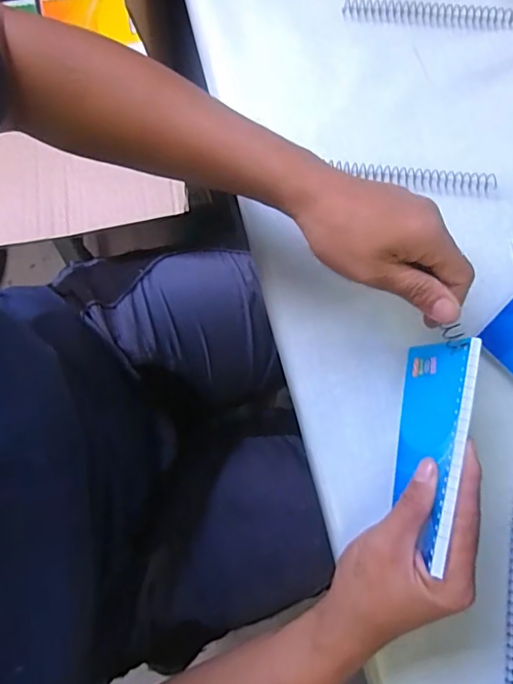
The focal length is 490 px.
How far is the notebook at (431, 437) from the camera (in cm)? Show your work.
Edges: (465, 337), (430, 576)
Actual span ≈ 15.3 cm
Apparent span = √((465 - 430)² + (576 - 337)²) = 242 px
Depth = focal length × actual span / apparent span = 490 × 15.3 / 242 = 31.0 cm
